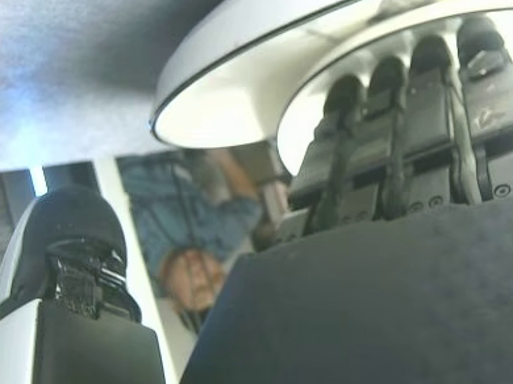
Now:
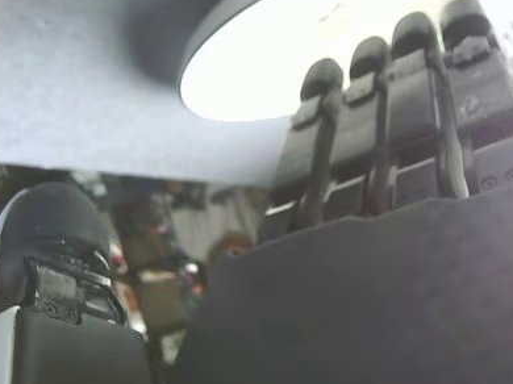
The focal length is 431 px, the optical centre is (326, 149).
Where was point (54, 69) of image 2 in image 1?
[78, 116]
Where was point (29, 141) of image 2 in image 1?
[110, 158]
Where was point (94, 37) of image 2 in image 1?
[97, 87]
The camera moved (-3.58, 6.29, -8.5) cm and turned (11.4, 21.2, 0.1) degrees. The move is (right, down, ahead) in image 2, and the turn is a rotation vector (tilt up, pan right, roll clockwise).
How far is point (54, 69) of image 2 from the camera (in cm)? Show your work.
Same point in image 1: (78, 116)
Lens distortion: small
Corrected for the turn = (78, 116) rotated by (-11.4, -21.2, -0.1) degrees = (-211, 208)
Disparity in x = -211 - 54 = -265 px
Pixels from centre = -211 - 326 = -537 px
Depth = (focal length · move right - pixels from centre · move ahead) / disparity = (431 · (-3.58) - (-537) · (-8.5)) / (-265) = (-1542.98 - 4564.5) / (-265) = -6107.48 / (-265) = 23.0 cm
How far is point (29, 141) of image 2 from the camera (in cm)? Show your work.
Same point in image 1: (110, 158)
Lens distortion: small
Corrected for the turn = (110, 158) rotated by (-11.4, -21.2, -0.1) degrees = (-162, 265)
Disparity in x = -162 - 29 = -191 px
Pixels from centre = -162 - 326 = -488 px
Depth = (focal length · move right - pixels from centre · move ahead) / disparity = (431 · (-3.58) - (-488) · (-8.5)) / (-191) = (-1542.98 - 4148) / (-191) = -5690.98 / (-191) = 29.8 cm
